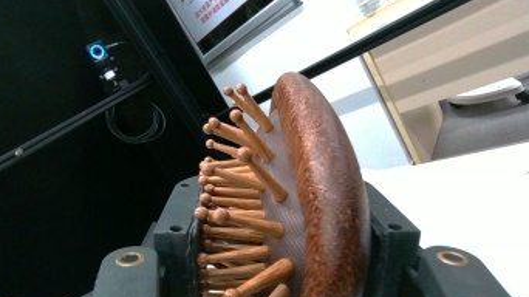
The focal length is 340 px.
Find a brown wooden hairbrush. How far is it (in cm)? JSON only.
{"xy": [283, 211], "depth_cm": 8.6}
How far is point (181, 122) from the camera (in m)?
1.633
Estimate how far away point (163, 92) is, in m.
1.568
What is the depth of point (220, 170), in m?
0.103
